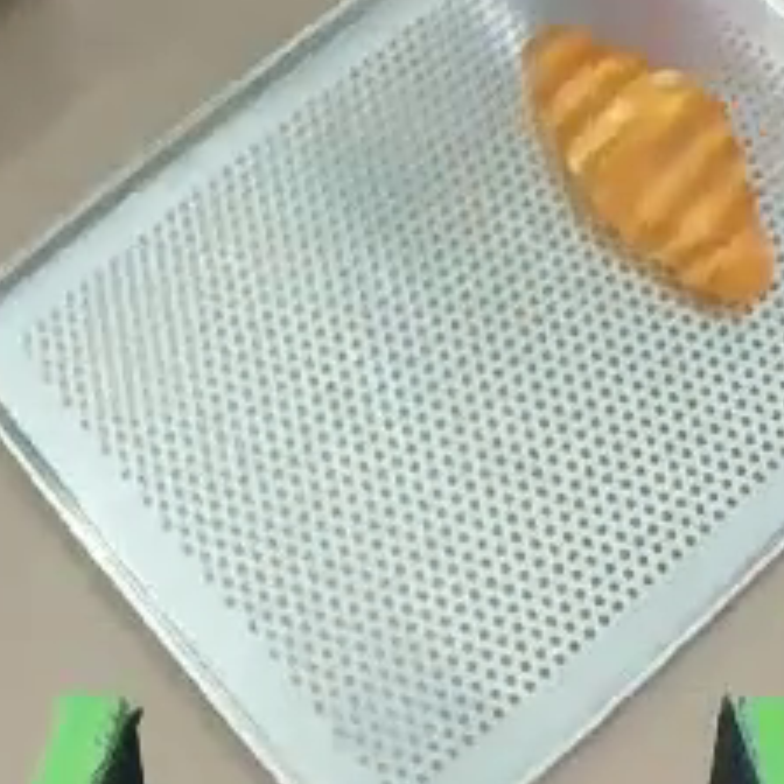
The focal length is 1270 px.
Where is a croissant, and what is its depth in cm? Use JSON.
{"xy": [645, 166], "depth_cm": 50.7}
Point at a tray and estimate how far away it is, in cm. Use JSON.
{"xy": [355, 432], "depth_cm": 52.5}
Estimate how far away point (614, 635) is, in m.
0.506
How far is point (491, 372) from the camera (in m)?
0.531
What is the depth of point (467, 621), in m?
0.507
